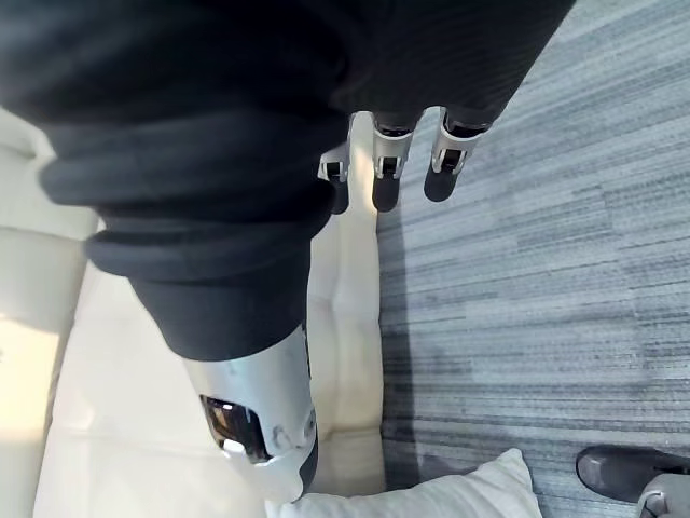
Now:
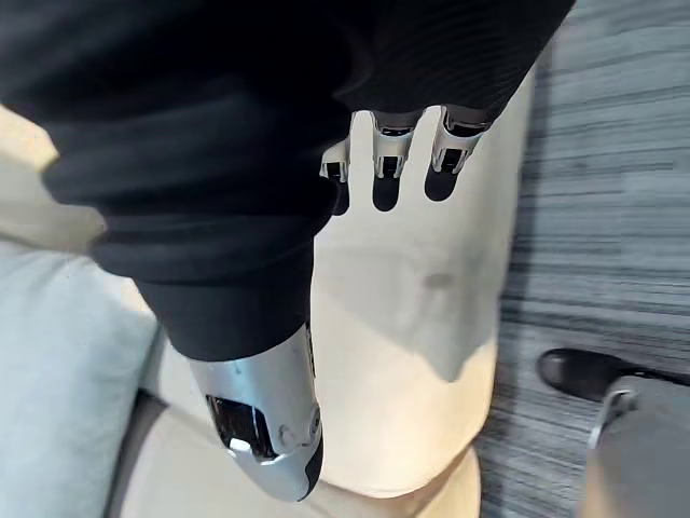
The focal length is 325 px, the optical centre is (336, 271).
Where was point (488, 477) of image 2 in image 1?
out of view
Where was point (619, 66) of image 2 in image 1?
[423, 220]
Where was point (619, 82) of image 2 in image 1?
[424, 233]
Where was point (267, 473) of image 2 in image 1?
on the gripper
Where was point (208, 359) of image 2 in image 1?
on the gripper
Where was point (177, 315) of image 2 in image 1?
on the gripper
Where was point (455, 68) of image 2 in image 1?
on the gripper
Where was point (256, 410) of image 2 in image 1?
on the gripper
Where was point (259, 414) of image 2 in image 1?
on the gripper
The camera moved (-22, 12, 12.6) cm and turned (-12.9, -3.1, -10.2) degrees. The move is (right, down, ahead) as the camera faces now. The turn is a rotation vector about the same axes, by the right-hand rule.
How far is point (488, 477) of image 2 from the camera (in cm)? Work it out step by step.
Same point in image 1: out of view, so can't triangulate
Depth: about 54.4 cm
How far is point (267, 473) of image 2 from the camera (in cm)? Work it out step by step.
Same point in image 1: it moves with the camera, so can't triangulate
Depth: about 7.4 cm
